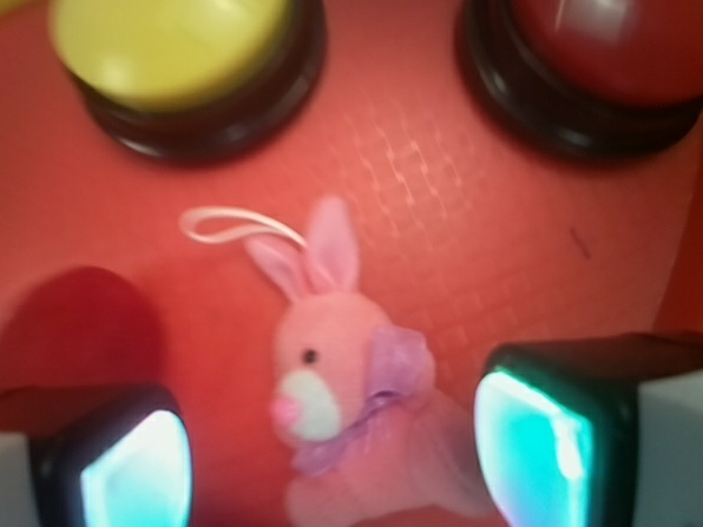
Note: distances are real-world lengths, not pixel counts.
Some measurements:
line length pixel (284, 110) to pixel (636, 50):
102 millimeters
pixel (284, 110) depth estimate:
119 millimeters
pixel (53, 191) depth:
124 millimeters
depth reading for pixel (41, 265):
121 millimeters
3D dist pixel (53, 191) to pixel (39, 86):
43 millimeters
